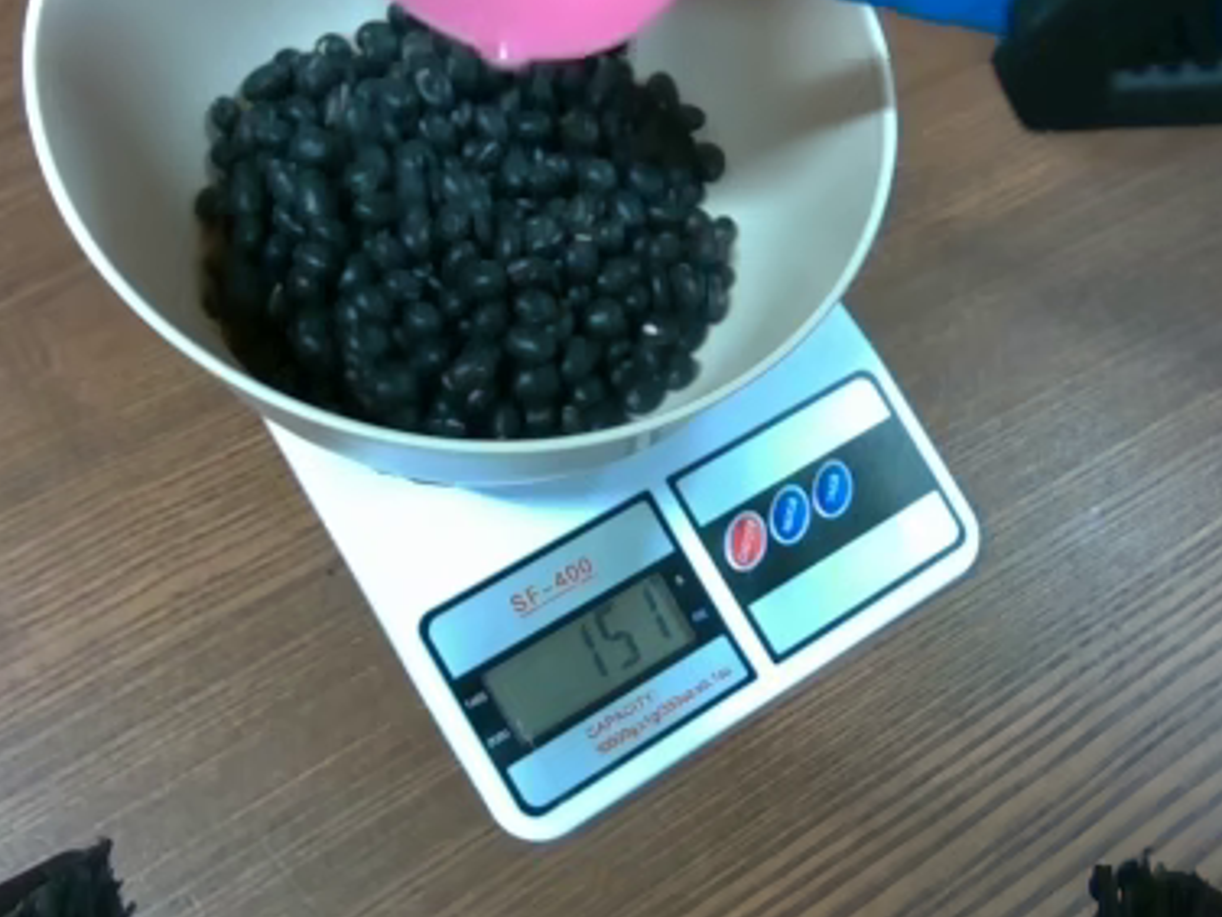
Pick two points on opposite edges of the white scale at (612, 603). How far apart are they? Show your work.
Actual size ≈ 15.0 cm
Opposite edges: (396, 646), (879, 365)
Size in pixels = sqrt((879 - 396)^2 + (646 - 365)^2) = 559 px
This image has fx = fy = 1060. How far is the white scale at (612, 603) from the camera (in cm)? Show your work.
Depth = focal length * actual size / size in pixels = 1060 * 15.0 / 559 = 28.4 cm
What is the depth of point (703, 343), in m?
0.259
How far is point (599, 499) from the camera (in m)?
0.268
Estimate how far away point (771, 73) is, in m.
0.254
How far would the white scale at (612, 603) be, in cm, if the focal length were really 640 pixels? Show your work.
Depth = focal length * actual size / size in pixels = 640 * 15.0 / 559 = 17.2 cm
